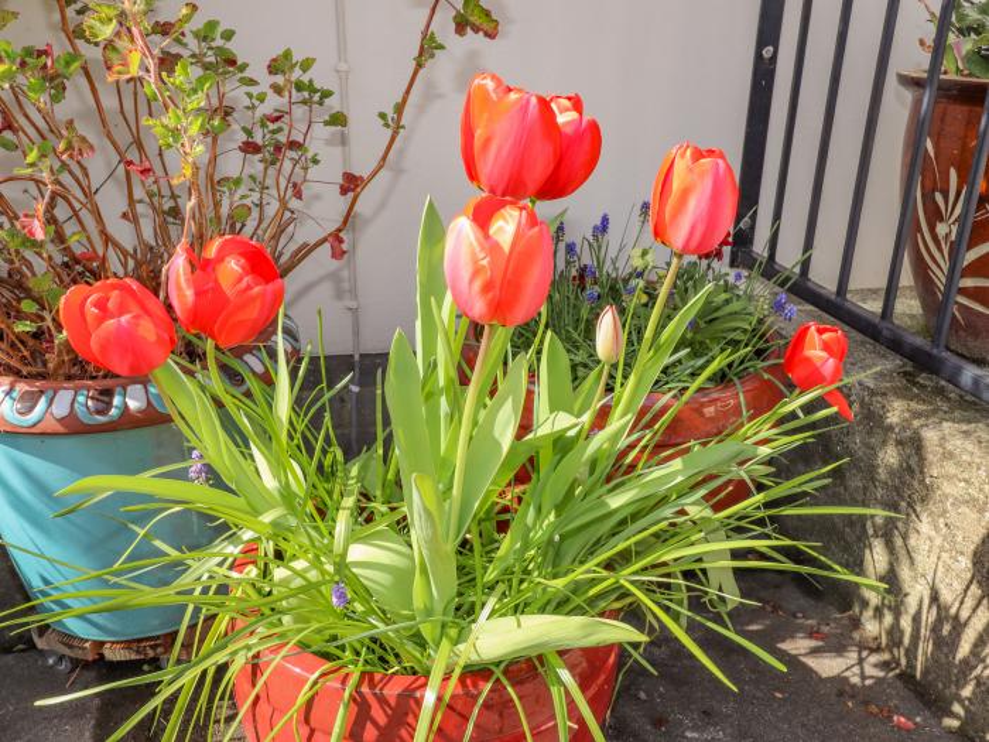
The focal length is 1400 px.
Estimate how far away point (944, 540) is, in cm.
141.3
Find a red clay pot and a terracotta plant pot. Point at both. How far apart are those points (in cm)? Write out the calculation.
Red clay pot: at (407, 693), depth ≈ 102.2 cm
Terracotta plant pot: at (688, 419), depth ≈ 146.9 cm
Offset in the image plane ≈ 32.5 cm
Depth offset = 146.9 − 102.2 = 44.7 cm
Straight-line distance = √(offset in the image plane² + depth offset²) = √(32.5² + 44.7²) = 55.3 cm
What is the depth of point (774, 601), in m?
1.627
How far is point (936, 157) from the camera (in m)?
1.644
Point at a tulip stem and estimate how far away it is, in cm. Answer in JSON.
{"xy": [468, 427], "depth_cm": 100.3}
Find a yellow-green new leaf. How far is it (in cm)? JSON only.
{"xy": [544, 636], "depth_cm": 100.2}
